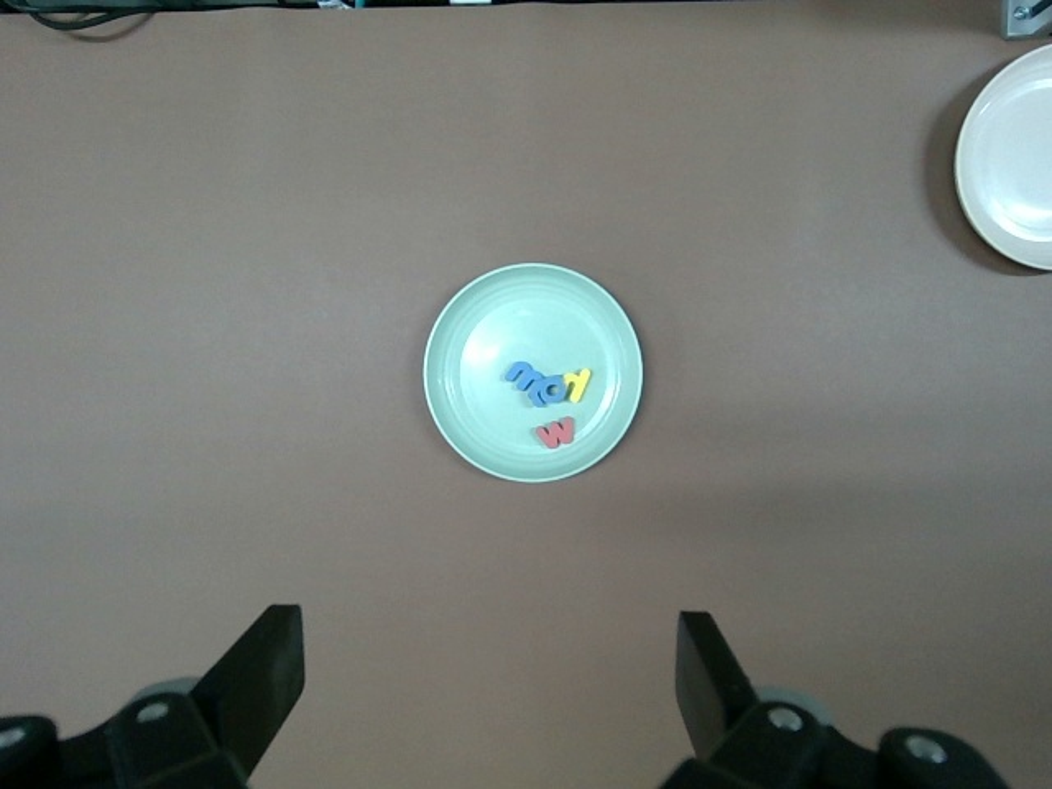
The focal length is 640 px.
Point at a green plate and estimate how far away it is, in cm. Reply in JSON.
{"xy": [543, 316], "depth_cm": 60.0}
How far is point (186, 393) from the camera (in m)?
0.614
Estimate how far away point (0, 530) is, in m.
0.623
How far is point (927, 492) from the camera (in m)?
0.608
